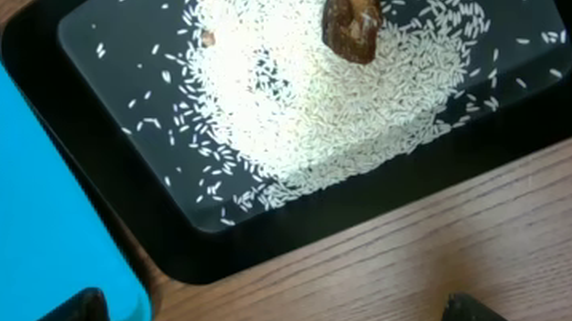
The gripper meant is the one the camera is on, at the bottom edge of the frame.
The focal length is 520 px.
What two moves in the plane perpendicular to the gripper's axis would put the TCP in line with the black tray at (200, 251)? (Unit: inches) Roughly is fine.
2 in left; 6 in down
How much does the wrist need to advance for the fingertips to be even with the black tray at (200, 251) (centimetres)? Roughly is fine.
20 cm
